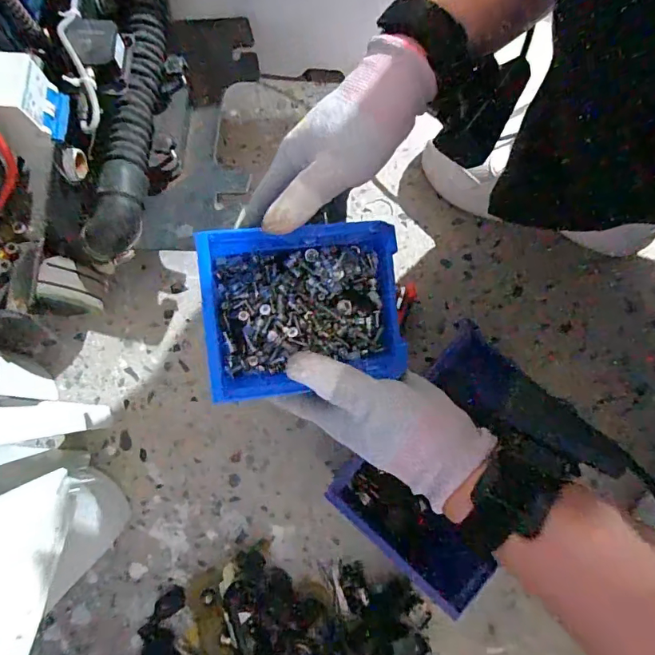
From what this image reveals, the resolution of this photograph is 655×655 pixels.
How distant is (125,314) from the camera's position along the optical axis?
0.51 metres

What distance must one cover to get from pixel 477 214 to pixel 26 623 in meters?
0.54

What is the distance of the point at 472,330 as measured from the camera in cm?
53.3

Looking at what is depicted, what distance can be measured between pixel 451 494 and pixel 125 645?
1.261ft

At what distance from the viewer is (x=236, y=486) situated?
0.49 m

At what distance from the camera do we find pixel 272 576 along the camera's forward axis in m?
0.47

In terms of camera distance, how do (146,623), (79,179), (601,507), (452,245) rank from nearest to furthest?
(601,507)
(79,179)
(146,623)
(452,245)

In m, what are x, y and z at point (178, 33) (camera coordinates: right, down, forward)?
(-0.145, -0.285, 0.438)

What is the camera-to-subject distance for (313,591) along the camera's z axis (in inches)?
18.64

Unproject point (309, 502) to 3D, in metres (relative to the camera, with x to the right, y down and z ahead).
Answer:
(-0.020, 0.180, 0.493)

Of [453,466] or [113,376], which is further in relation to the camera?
[113,376]

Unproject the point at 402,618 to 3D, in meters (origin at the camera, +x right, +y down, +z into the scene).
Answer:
(0.071, 0.281, 0.470)

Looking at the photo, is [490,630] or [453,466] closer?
[453,466]

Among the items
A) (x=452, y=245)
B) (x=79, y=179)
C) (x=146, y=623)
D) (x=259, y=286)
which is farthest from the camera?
(x=452, y=245)

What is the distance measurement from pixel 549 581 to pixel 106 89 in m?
0.45

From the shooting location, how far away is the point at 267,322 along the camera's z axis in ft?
1.03

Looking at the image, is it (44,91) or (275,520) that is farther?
(275,520)

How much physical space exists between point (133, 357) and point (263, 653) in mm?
317

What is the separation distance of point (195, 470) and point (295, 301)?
0.844 feet

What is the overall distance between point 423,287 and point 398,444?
0.953 feet

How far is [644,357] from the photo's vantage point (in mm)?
547

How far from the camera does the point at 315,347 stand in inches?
12.65

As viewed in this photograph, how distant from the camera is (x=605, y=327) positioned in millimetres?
553
